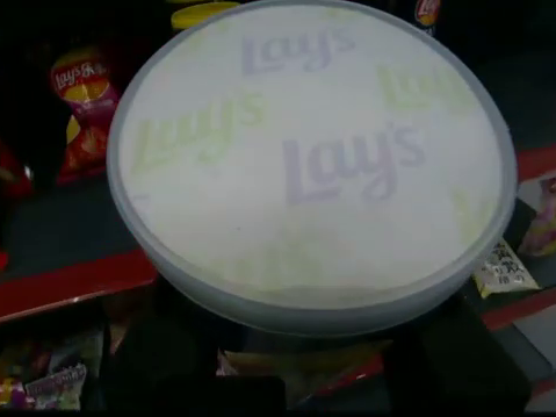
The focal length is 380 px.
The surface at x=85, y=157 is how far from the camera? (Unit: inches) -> That's 20.0 in.
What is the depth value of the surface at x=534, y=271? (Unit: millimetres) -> It's roughly 895 mm from the lens.
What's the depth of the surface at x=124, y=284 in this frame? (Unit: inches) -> 15.6 in or so.
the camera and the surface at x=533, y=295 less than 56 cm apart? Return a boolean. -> False
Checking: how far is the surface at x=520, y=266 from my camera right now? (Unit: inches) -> 34.7 in, roughly.
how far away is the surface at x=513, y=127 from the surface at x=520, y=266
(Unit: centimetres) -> About 46.3 cm apart.
